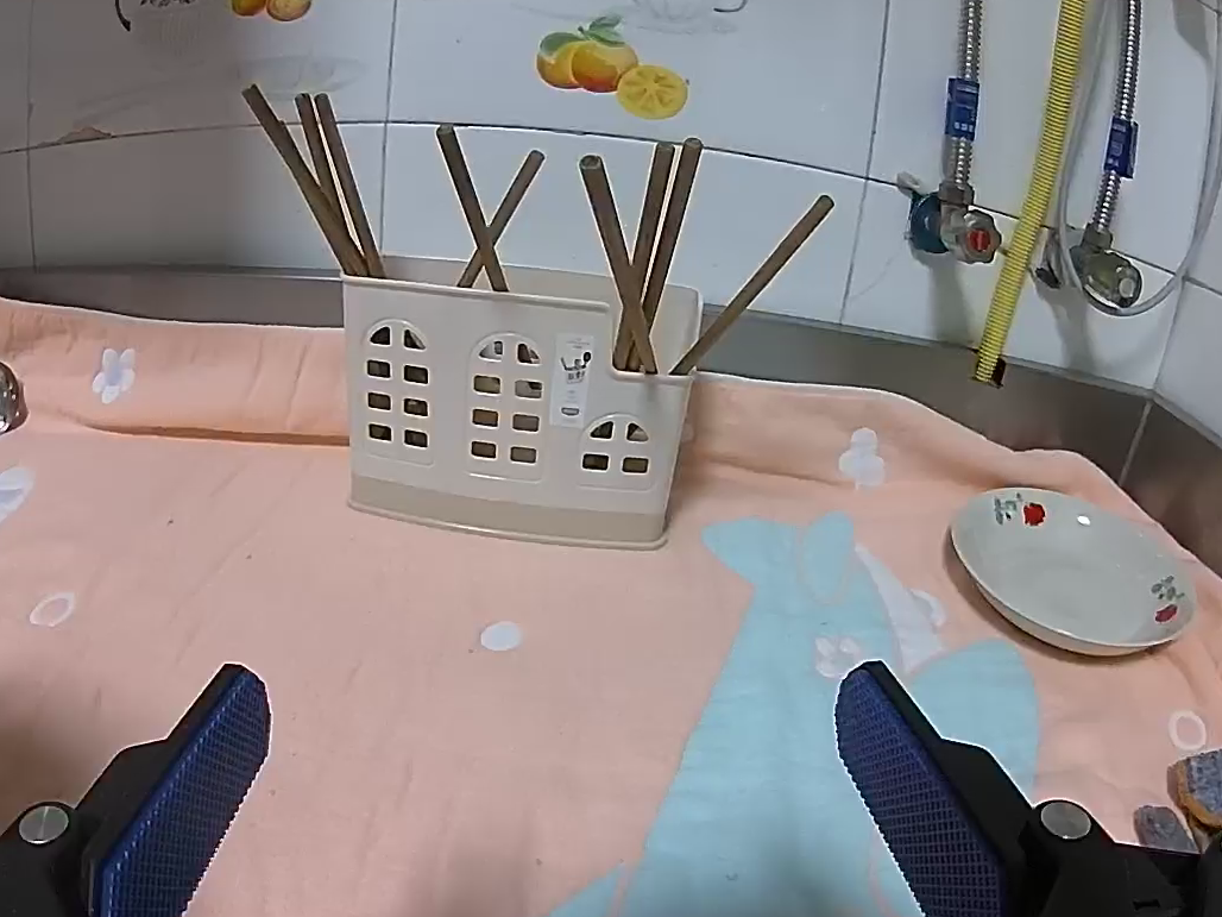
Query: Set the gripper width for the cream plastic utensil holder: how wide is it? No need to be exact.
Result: About 0.19m, judging by the image.
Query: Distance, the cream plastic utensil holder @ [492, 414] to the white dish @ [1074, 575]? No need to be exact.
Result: roughly 0.40m
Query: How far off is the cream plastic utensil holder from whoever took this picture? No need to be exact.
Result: It's 0.39m away.
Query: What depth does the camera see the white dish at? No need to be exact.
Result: 0.40m or so.
